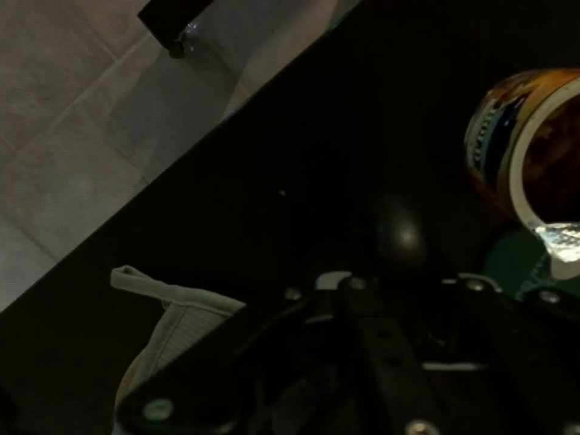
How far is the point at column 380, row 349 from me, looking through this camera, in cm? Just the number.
9.2
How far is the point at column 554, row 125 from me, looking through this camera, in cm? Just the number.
20.8
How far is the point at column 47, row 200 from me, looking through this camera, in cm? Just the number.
112.5
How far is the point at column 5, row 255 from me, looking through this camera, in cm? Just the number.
118.3
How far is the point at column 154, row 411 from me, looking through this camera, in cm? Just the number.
8.2
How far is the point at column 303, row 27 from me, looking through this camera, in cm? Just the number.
96.6
